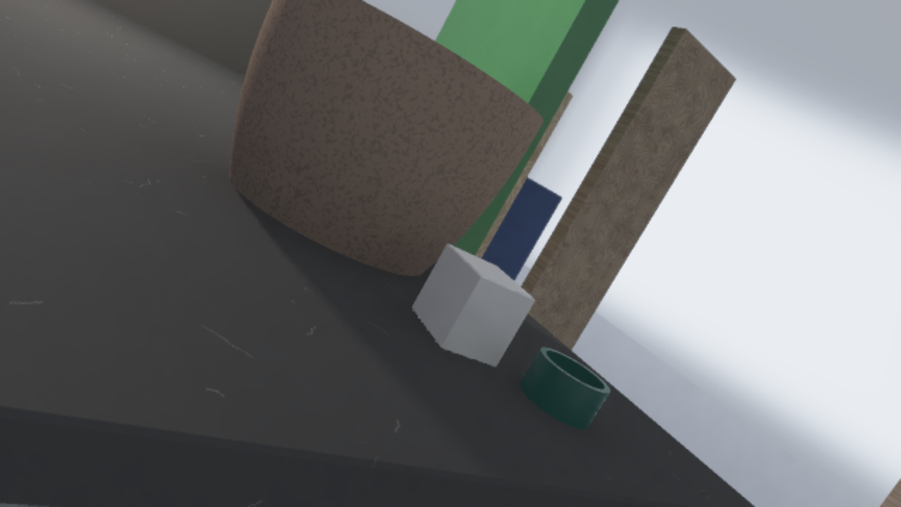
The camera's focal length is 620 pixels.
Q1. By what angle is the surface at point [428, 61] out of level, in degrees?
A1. 89°

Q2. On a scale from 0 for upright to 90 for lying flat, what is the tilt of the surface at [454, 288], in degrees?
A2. 0°

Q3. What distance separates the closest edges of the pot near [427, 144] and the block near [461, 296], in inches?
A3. 2.0 inches

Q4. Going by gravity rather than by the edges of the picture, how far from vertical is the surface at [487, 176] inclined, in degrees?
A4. 6°

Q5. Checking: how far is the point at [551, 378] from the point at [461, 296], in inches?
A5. 2.9 inches

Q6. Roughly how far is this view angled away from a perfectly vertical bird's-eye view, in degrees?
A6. 81°

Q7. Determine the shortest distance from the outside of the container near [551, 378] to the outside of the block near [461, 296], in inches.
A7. 0.7 inches

